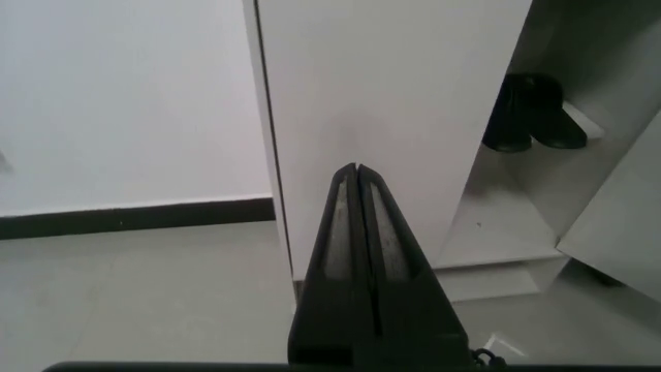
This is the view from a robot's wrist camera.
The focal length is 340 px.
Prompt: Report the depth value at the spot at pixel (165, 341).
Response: Its depth is about 69.5 cm.

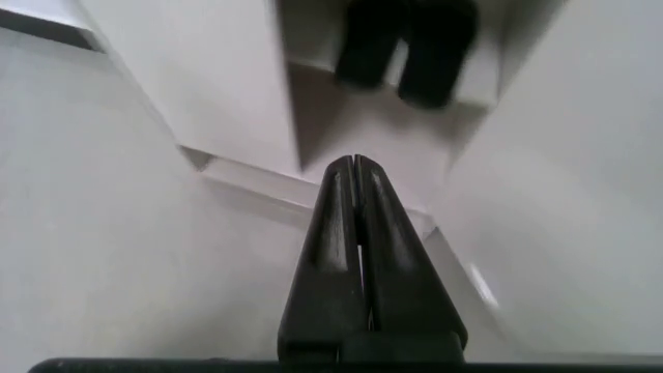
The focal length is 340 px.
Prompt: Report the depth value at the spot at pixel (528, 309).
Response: Its depth is about 44.6 cm.

